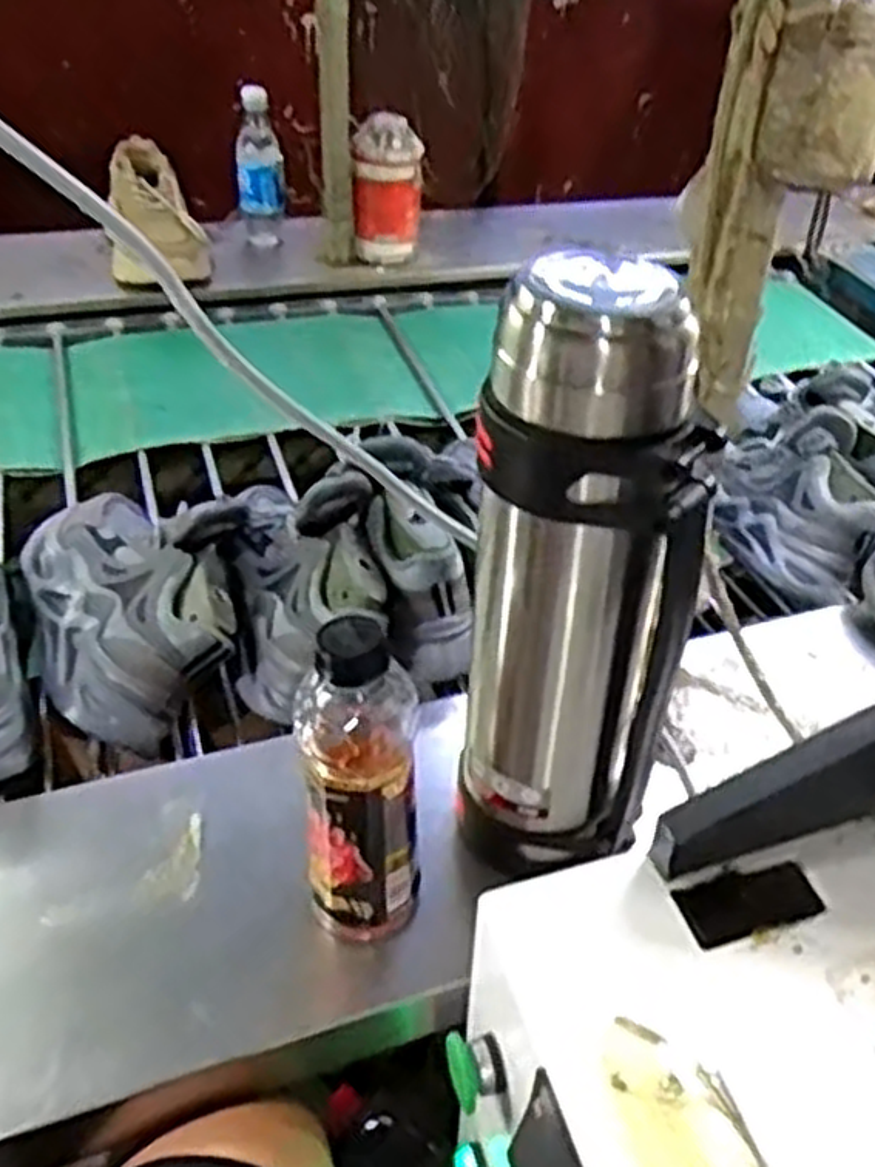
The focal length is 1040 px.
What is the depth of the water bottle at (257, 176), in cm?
141.4
